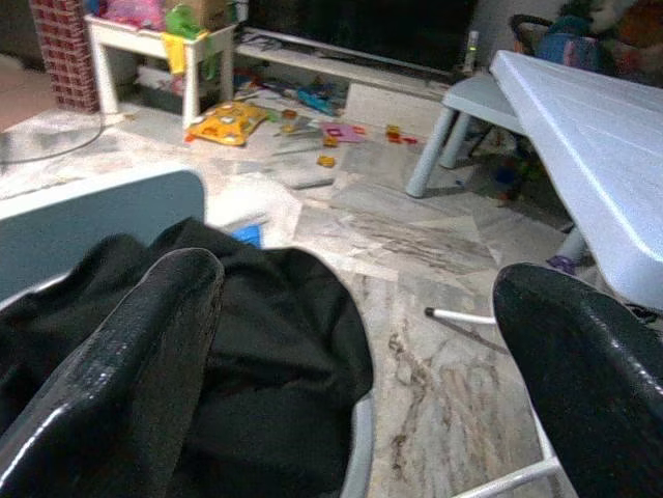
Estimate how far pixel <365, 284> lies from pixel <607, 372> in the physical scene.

1193 mm

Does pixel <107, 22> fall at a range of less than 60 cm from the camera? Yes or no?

no

